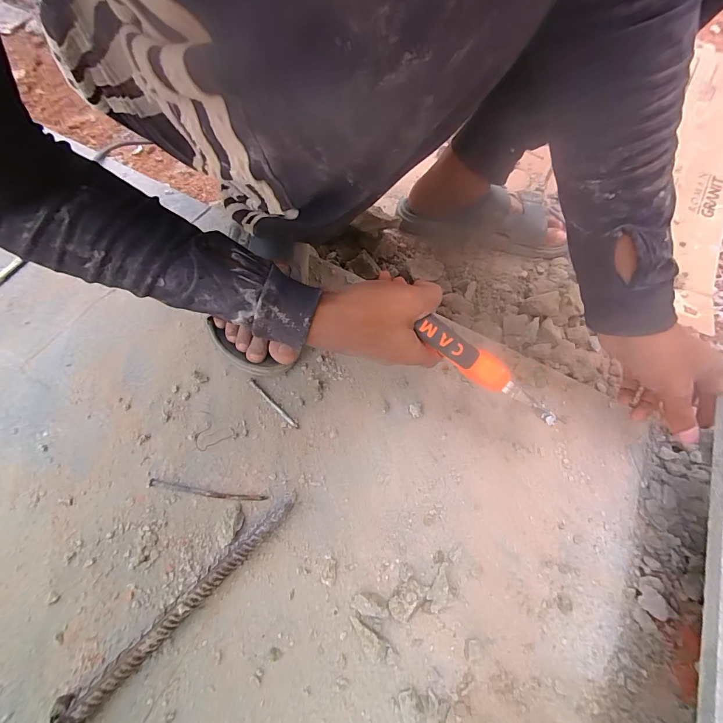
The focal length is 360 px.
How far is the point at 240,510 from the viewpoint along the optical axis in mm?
319

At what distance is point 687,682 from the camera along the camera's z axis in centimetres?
27.5

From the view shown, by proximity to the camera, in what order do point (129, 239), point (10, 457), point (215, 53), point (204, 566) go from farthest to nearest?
point (10, 457) > point (204, 566) > point (129, 239) > point (215, 53)

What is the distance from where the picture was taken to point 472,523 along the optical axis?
1.075 ft

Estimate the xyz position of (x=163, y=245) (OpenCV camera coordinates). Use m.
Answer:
(-0.129, -0.075, 0.235)

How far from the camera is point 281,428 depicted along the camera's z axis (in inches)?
14.11

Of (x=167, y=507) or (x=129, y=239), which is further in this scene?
(x=167, y=507)

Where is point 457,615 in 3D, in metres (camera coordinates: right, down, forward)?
(0.078, 0.207, 0.294)

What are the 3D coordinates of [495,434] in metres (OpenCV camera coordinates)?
(0.137, 0.075, 0.370)

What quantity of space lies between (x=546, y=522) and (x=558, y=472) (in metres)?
0.051

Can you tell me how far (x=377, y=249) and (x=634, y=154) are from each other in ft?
1.083

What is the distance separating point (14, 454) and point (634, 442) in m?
0.607

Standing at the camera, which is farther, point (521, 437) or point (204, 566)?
point (521, 437)

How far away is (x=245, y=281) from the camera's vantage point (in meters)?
0.244

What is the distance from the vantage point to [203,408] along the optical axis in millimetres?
363

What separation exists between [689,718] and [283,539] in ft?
1.070

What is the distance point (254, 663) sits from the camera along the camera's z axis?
0.271 meters

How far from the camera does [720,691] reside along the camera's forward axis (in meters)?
0.211

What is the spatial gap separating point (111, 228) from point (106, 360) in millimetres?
214

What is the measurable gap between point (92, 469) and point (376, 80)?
0.384 m

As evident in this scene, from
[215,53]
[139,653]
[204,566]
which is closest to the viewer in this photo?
[215,53]

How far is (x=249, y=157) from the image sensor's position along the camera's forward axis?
14.2 centimetres

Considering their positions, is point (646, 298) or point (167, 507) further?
point (167, 507)
